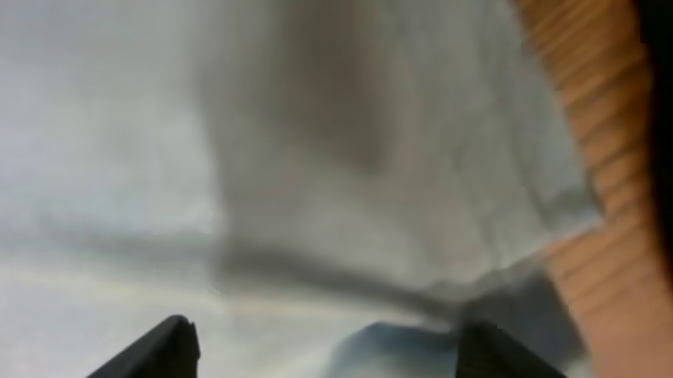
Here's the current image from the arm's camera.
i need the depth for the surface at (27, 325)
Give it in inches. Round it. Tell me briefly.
I'd say 7 in.
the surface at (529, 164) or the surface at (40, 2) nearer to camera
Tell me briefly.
The surface at (40, 2).
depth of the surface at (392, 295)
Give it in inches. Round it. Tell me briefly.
Roughly 7 in.
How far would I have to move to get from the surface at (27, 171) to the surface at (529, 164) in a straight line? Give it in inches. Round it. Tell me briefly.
Approximately 6 in.
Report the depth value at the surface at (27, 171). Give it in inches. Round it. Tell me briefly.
The depth is 6 in.
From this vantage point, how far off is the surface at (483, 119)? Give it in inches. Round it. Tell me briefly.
It's roughly 5 in from the lens.
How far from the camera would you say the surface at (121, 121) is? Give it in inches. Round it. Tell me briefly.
Approximately 5 in.
